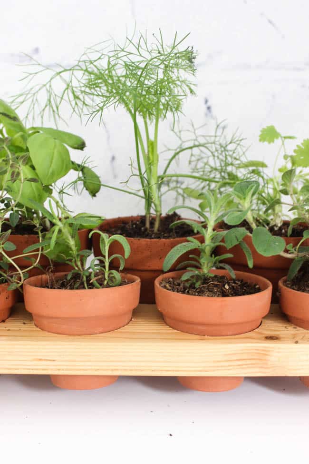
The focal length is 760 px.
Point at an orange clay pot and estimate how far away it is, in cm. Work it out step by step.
Pixel: (213, 319)
Opposite edges: (178, 379), (270, 283)
Apparent size = √((270 − 178)² + (379 − 283)²) = 133 px
Actual size ≈ 11.4 cm
Depth = focal length × actual size ÷ apparent size = 760 × 11.4 ÷ 133 = 65.1 cm
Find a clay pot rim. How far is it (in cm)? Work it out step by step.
Pixel: (83, 290)
Opposite edges: (23, 284), (138, 283)
Apparent size = √((138 − 23)² + (284 − 283)²) = 115 px
Actual size ≈ 10.3 cm
Depth = focal length × actual size ÷ apparent size = 760 × 10.3 ÷ 115 = 68.1 cm
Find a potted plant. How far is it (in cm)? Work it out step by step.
Pixel: (147, 111)
Opposite edges: (112, 42), (152, 301)
Apparent size = √((152 − 112)² + (301 − 42)²) = 262 px
Actual size ≈ 26.3 cm
Depth = focal length × actual size ÷ apparent size = 760 × 26.3 ÷ 262 = 76.3 cm
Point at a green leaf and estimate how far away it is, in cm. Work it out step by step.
Pixel: (63, 137)
Opposite edges: (32, 127), (85, 145)
Apparent size = √((85 − 32)² + (145 − 127)²) = 56 px
Actual size ≈ 5.3 cm
Depth = focal length × actual size ÷ apparent size = 760 × 5.3 ÷ 56 = 71.9 cm
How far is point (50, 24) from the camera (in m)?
0.905
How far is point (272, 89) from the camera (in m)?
0.922
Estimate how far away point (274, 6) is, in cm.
89.8
